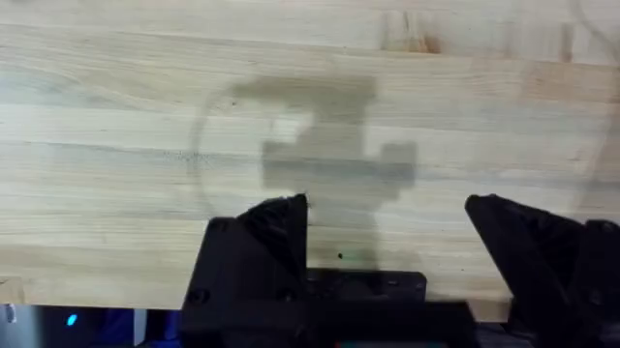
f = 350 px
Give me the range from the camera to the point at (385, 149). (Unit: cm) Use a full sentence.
Along the camera's viewing axis, the point at (385, 149) is 45.3cm out.

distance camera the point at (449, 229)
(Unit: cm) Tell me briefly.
The scene depth at the point at (449, 229) is 47.5cm.

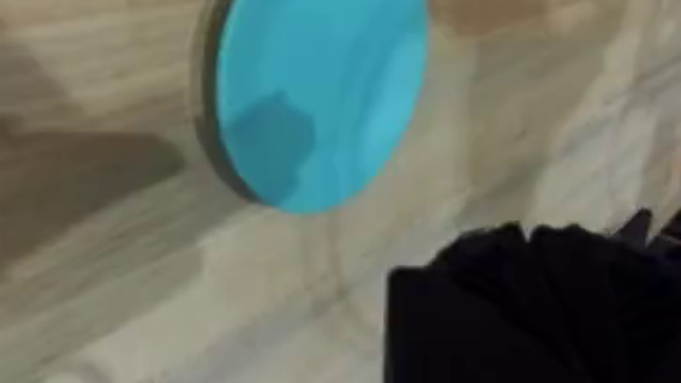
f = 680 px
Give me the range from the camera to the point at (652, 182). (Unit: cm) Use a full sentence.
Along the camera's viewing axis, the point at (652, 182) is 70.3cm out.

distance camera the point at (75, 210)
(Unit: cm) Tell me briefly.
The scene depth at the point at (75, 210) is 20.4cm.

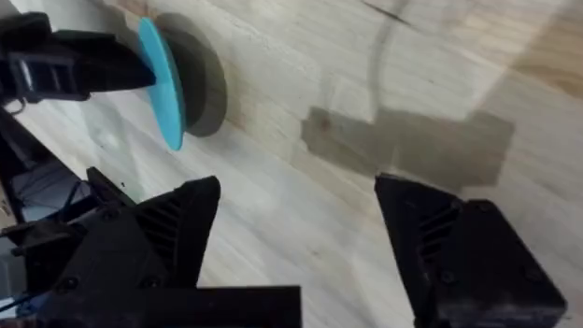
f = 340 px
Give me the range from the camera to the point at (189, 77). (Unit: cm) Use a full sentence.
Along the camera's viewing axis, the point at (189, 77) is 31.2cm out.

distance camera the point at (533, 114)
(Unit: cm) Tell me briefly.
The scene depth at the point at (533, 114) is 16.8cm.

